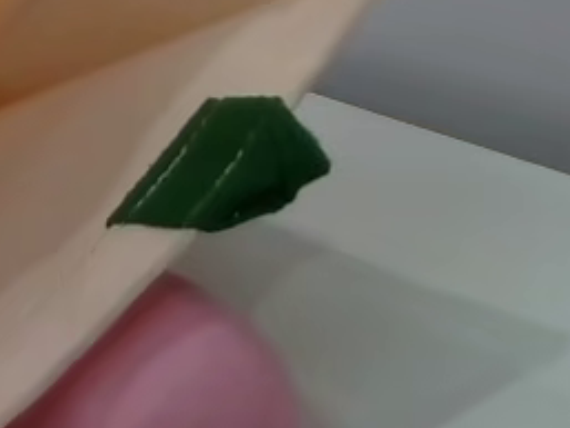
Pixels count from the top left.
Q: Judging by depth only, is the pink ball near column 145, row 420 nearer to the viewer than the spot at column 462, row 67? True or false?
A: True
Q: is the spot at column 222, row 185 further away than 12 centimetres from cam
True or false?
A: True
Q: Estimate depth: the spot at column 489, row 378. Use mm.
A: Roughly 349 millimetres
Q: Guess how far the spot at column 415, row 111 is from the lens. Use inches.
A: Roughly 22.6 inches
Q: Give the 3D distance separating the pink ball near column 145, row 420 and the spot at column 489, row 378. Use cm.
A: Roughly 11.6 centimetres
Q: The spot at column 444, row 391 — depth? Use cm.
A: Roughly 34.6 centimetres
